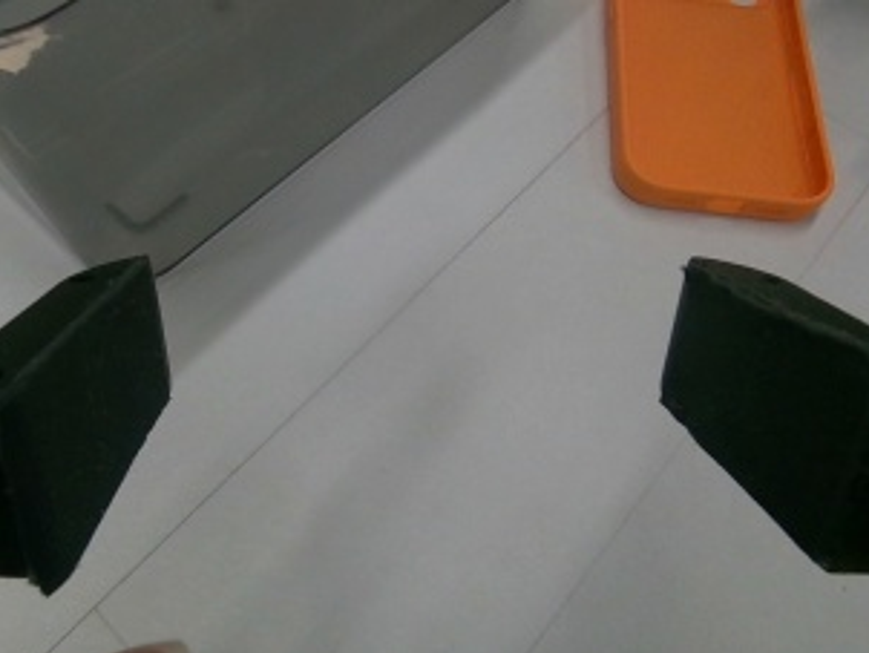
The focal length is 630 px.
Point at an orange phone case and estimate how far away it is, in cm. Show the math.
Position in the image: (717, 136)
Edges: (611, 109), (818, 109)
Size in pixels = 818 - 611 = 207 px
True size ≈ 8.0 cm
Distance = focal length × true size / size in pixels = 630 × 8.0 / 207 = 24.3 cm
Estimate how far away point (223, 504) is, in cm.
17.5
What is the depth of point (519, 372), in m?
0.20
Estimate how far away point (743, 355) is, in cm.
8.2
